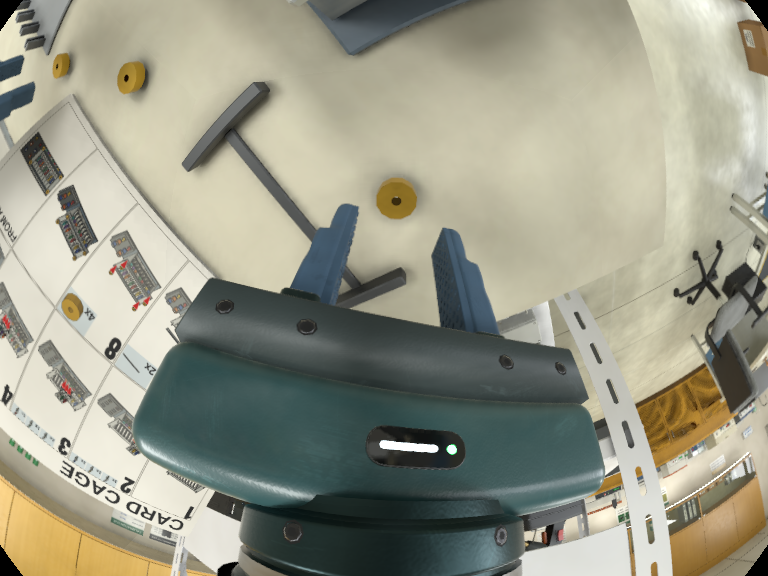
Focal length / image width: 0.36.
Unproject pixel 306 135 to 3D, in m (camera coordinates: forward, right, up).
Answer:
(0.165, -0.053, 0.104)

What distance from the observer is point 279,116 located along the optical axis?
0.509ft

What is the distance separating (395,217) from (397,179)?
0.087ft

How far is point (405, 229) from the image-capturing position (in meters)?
0.211

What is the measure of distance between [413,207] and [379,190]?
1.01 inches

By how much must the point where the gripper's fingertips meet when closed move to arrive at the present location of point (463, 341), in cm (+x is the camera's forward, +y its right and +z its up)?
(-8.1, 1.3, -4.4)

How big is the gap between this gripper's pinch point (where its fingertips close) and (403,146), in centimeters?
6.6

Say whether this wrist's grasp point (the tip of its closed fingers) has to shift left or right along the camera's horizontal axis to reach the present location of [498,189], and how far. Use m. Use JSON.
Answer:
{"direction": "right", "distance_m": 0.076}

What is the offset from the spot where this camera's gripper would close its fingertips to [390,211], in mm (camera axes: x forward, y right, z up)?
(36, -3, 21)

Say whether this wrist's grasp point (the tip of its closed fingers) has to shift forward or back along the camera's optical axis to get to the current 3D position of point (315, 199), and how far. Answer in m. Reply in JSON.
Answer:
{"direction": "forward", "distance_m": 0.047}

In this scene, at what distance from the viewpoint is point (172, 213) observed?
0.203 meters

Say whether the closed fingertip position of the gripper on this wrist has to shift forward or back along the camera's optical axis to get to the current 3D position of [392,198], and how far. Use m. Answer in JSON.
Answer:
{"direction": "forward", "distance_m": 0.039}

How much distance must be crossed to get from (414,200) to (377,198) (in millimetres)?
25

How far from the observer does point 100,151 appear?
142 mm

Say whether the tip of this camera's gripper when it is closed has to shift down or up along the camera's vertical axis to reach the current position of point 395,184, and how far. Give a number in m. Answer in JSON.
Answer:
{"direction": "up", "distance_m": 0.036}

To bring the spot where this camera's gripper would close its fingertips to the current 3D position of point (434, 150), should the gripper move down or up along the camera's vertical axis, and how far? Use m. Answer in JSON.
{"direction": "up", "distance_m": 0.061}

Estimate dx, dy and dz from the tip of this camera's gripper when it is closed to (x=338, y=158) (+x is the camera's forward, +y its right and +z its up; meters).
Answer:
(0.026, -0.038, 0.058)

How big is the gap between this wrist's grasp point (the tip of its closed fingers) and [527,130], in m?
0.119

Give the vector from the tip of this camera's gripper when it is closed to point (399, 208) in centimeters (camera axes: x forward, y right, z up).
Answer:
(3.4, 0.3, 2.3)

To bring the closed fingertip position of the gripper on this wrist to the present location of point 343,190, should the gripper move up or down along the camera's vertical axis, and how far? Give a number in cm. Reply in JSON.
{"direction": "up", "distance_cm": 4.0}
